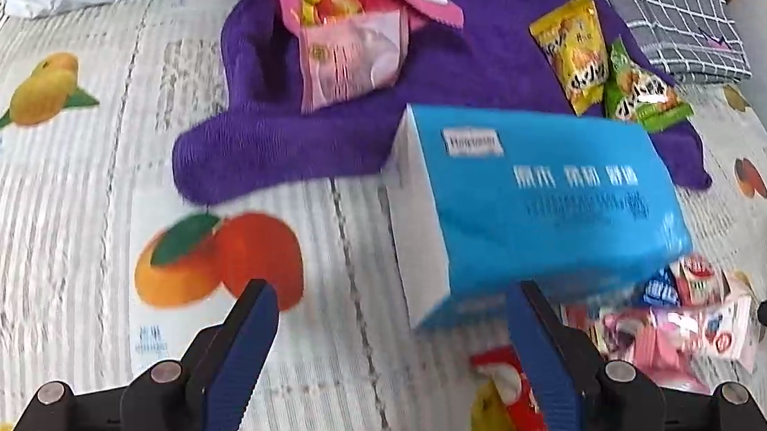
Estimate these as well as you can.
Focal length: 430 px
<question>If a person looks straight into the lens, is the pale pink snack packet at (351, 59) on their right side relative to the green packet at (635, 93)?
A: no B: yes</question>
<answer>B: yes</answer>
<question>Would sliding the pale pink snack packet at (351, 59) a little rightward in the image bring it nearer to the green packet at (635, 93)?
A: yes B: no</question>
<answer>A: yes</answer>
